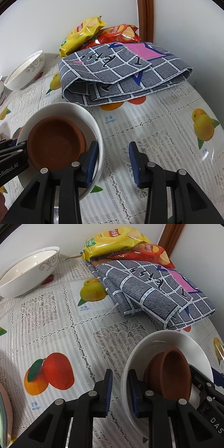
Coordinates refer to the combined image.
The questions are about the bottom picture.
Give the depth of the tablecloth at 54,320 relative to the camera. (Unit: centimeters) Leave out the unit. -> 16.3
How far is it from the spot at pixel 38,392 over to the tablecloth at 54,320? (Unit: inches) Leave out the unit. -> 4.4
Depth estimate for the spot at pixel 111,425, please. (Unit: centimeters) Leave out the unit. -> 10.3
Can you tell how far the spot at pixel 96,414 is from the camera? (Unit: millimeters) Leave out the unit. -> 60
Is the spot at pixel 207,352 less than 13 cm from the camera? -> no
